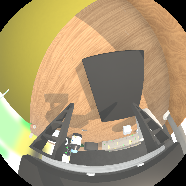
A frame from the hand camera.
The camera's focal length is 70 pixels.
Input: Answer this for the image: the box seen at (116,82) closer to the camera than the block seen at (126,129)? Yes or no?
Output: Yes.
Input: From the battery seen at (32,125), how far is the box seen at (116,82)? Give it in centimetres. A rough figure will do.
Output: The distance is about 59 centimetres.
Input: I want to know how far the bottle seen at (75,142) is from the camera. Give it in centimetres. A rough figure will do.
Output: Approximately 26 centimetres.
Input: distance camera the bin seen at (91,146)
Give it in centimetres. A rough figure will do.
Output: 36 centimetres or so.
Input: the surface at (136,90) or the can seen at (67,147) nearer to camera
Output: It's the surface at (136,90).
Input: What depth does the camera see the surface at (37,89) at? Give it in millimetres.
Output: Approximately 163 millimetres.
